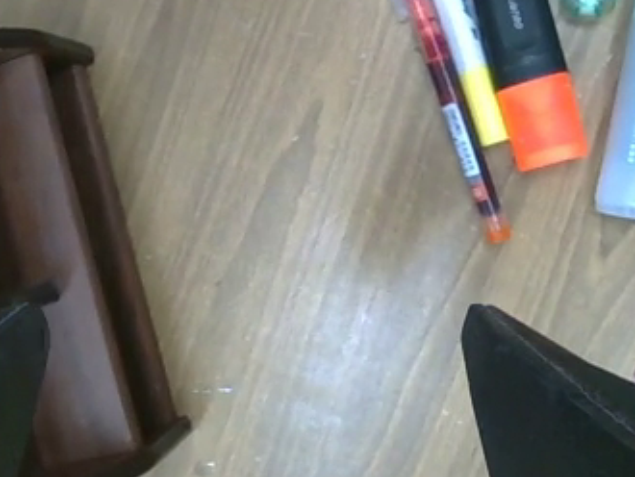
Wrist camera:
Any idea how far the point at (120, 31) is from the point at (410, 377)?
(1) 1208 millimeters (2) 203 millimeters (3) 367 millimeters (4) 666 millimeters
2
Quick one: depth of the point at (410, 377)?
(1) 325 millimeters (2) 179 millimeters
1
Am I right that the point at (499, 410) is closer to the camera than the point at (120, 31), or not?
(1) Yes (2) No
1
Of the point at (10, 352) and the point at (355, 391), which sits deeper in the scene?
(1) the point at (10, 352) (2) the point at (355, 391)
2
